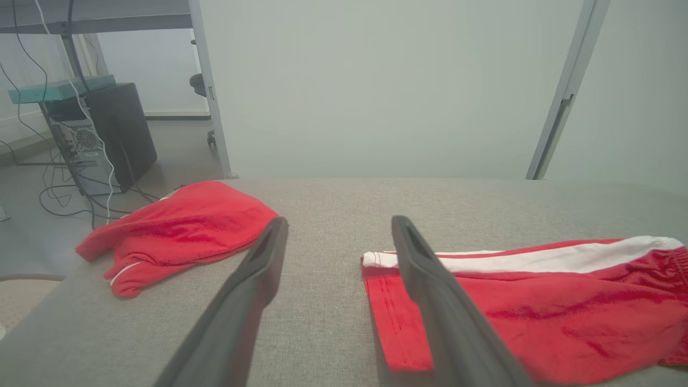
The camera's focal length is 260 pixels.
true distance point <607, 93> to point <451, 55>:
19.4 inches
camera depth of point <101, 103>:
42.7 inches
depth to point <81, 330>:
9.4 inches
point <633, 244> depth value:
9.9 inches
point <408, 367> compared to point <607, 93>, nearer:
point <408, 367>
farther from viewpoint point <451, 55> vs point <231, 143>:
point <231, 143>
